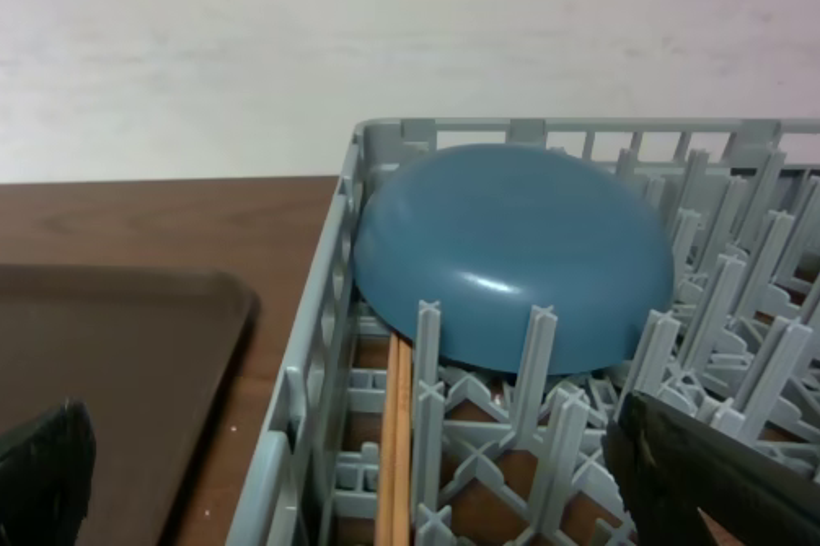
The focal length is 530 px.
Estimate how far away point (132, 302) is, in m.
0.414
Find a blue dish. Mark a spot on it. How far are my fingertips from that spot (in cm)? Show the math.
Where the fingertips would meet: at (341, 444), depth ≈ 9.5 cm
Blue dish: at (511, 253), depth ≈ 27.6 cm
Ahead = object depth − fingertip depth = 27.6 − 9.5 = 18.1 cm
Right of the fingertips ≈ 8.8 cm
Down from the fingertips ≈ -3.3 cm
Total distance = √(ahead² + right² + down²) = √(18.1² + 8.8² + (-3.3)²) = 20.4 cm
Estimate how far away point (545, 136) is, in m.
0.460
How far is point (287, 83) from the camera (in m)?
0.557
